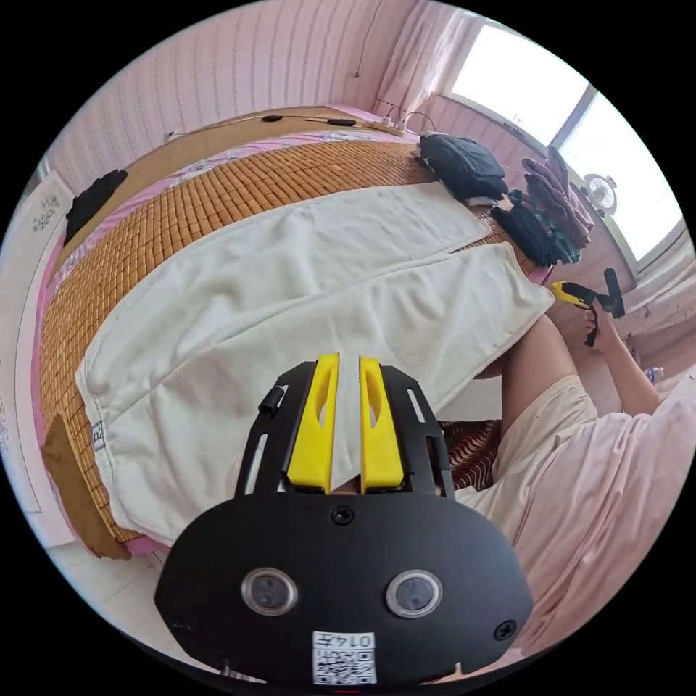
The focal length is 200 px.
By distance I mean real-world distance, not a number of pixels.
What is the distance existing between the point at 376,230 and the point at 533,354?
0.420 metres

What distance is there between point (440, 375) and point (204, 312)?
0.379 meters

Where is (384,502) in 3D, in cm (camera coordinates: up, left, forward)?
(-4.2, -1.0, 4.9)

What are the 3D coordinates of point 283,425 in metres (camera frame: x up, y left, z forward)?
(-0.028, 0.027, 0.076)

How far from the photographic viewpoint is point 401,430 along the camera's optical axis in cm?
7.7

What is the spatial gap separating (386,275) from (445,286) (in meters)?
0.125

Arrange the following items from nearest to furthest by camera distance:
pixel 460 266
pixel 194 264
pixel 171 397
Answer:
pixel 171 397
pixel 194 264
pixel 460 266

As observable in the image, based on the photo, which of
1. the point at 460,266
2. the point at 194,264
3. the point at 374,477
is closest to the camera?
the point at 374,477

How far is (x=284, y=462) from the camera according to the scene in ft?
0.208

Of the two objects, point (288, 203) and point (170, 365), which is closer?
point (170, 365)

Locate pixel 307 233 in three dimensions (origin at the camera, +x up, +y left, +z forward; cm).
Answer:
(23.6, 8.4, 35.1)

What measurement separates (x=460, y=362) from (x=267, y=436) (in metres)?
0.317

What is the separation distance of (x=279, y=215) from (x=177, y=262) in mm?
227

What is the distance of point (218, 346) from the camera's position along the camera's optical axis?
0.254 metres

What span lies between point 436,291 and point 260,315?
0.984ft

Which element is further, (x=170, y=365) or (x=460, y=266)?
(x=460, y=266)

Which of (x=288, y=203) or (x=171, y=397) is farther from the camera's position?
(x=288, y=203)

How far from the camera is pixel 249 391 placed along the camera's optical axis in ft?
0.800

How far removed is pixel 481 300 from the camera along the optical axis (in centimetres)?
37.2

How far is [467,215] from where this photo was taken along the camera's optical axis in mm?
483

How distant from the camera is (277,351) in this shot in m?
0.266

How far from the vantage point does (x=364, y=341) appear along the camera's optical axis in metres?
0.284

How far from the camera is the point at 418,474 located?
0.061 m
